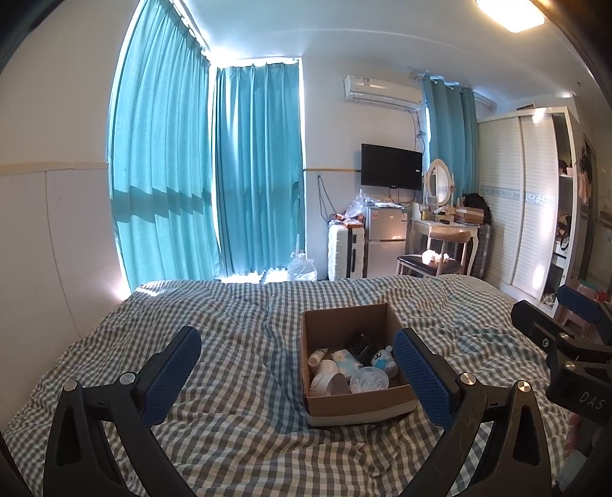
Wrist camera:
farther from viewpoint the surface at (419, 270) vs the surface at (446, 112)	the surface at (446, 112)
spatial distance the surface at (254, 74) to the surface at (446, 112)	7.4 feet
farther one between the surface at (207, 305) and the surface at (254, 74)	the surface at (254, 74)
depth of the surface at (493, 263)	6.9 feet
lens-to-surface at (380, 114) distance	6.7 feet
